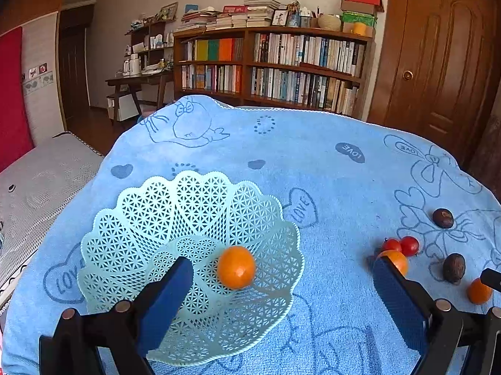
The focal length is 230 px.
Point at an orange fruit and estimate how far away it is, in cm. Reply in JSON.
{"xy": [235, 267], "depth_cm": 19.2}
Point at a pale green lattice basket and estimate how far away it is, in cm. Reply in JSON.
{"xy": [191, 216], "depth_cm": 26.0}
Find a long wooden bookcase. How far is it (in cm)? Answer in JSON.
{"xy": [243, 97], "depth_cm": 152.8}
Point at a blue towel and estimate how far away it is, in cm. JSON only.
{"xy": [355, 183], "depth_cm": 37.5}
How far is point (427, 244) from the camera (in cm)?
27.7
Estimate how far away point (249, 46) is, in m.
1.30
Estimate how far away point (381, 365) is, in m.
0.15
